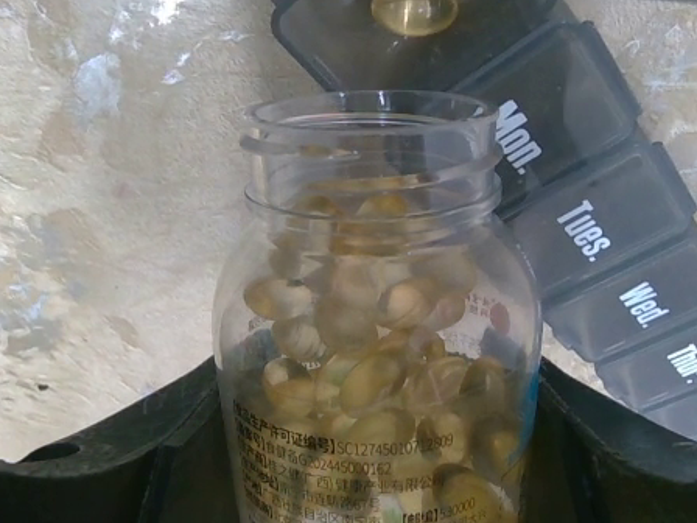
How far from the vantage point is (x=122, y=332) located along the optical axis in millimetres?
179

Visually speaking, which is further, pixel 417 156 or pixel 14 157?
pixel 14 157

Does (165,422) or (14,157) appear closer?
(165,422)

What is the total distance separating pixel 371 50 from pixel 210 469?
6.9 centimetres

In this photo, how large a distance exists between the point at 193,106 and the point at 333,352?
7.0cm

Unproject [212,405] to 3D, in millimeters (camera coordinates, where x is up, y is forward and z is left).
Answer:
(-22, 95, 21)

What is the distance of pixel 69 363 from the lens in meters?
0.189

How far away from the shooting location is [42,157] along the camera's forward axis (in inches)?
5.41

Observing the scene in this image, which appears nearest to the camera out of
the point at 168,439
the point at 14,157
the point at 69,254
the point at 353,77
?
the point at 168,439

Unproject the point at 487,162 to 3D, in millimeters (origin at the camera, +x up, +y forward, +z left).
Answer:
(15, 90, -21)

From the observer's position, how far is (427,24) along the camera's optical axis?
9.5 centimetres

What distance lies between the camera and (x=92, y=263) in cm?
16.0

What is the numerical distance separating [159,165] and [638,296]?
11.0 cm

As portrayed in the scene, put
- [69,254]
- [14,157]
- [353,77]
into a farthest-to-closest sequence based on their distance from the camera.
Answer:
[69,254]
[14,157]
[353,77]

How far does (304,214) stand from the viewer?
0.277 ft

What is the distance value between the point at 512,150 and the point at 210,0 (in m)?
0.061

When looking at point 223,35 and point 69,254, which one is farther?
point 69,254

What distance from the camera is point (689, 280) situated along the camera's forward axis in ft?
0.420

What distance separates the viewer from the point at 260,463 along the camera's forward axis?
0.089 meters

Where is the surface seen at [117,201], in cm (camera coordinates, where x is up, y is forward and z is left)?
(1.4, 14.6, 5.3)

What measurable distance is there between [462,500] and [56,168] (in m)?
0.111

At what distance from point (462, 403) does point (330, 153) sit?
3.8 cm

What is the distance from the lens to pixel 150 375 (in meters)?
0.193
